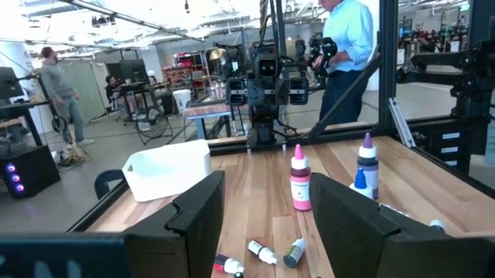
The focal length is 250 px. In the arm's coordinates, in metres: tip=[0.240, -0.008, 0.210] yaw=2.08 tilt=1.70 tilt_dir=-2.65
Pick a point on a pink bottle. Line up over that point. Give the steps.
Pink bottle: at (299, 181)
Going straight down, the gripper lands: below the image
Gap right in the image: about 0.058 m
Gap up in the image: about 0.307 m
Image right, in the arm's axes = (cos(yaw), sin(yaw)) = (cos(2.08), sin(2.08)) = (-0.487, 0.873)
Image up, in the arm's axes = (-sin(yaw), cos(yaw)) = (-0.873, -0.487)
Move = gap right * image right + gap up * image up = 0.058 * (-0.487, 0.873) + 0.307 * (-0.873, -0.487) = (-0.296, -0.099) m
New position = tip + move = (0.240, -0.008) + (-0.296, -0.099) = (-0.056, -0.107) m
Length of the move = sqrt((-0.296)^2 + (-0.099)^2) = 0.312 m
Lined up already (within 0.02 m)? 0.312 >= 0.02, so no
